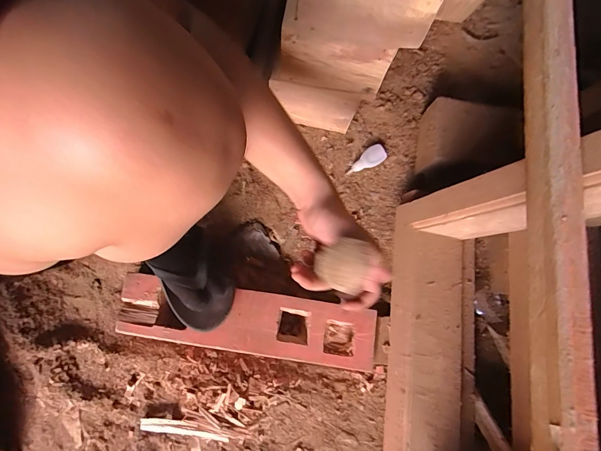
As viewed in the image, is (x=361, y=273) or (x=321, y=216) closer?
(x=361, y=273)

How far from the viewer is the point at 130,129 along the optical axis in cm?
14.4

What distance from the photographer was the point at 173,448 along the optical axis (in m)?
0.528

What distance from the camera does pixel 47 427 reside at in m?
0.515

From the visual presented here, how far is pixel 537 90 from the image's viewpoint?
1.105 feet

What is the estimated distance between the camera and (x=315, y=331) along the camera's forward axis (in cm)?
54.3

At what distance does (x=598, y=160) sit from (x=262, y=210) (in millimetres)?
450

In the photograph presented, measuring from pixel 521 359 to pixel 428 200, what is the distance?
0.822 ft

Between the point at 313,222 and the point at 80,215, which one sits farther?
the point at 313,222

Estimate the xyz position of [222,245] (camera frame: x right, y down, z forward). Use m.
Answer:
(-0.141, 0.036, 0.597)

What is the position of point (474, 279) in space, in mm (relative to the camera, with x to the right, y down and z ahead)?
(284, 89, 586)

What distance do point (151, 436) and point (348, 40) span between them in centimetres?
65.0

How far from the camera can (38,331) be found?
534mm

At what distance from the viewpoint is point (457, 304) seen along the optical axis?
21.83 inches

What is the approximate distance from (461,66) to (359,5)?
1.335ft

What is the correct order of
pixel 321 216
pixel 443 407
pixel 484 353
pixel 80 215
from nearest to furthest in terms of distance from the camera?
pixel 80 215
pixel 321 216
pixel 443 407
pixel 484 353

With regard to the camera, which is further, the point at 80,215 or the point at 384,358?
the point at 384,358

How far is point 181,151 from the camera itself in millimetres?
161

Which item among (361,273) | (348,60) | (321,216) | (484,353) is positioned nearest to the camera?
(361,273)

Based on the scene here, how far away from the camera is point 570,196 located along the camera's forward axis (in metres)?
0.304

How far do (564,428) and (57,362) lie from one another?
2.161 feet

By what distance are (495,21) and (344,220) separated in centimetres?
62.8

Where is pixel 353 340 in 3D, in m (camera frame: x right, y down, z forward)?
(0.081, 0.179, 0.539)
